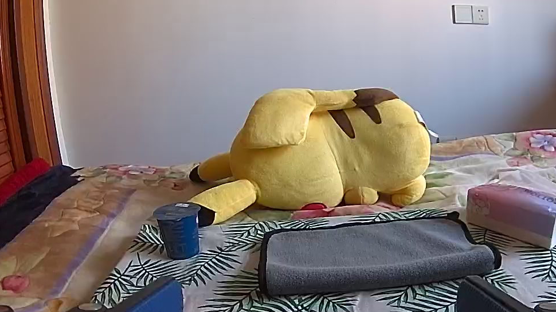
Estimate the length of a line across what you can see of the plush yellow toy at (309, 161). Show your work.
True size ≈ 20.6 cm
Opposite edges: (302, 89), (313, 202)
Size in the image = sqrt((313 - 302)^2 + (202 - 89)^2) = 114 px
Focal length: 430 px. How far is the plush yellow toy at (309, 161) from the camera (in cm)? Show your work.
Distance = focal length * true size / size in the image = 430 * 20.6 / 114 = 77.7 cm
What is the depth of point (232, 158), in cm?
76.7
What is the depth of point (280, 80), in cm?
169.3
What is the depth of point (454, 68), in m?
1.706
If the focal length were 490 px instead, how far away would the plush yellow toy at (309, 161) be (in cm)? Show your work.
Distance = focal length * true size / size in the image = 490 * 20.6 / 114 = 88.5 cm
